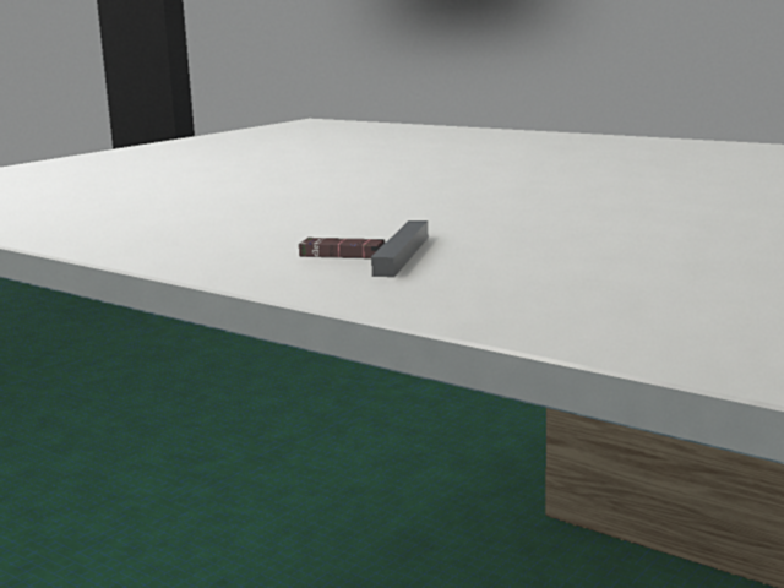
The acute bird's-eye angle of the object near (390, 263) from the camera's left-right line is 77°.
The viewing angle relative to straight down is 74°.
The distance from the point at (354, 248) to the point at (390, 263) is 2.6 inches.
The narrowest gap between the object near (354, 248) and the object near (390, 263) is 0.3 inches.
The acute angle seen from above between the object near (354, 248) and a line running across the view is 14°.
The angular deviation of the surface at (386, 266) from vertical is 0°.
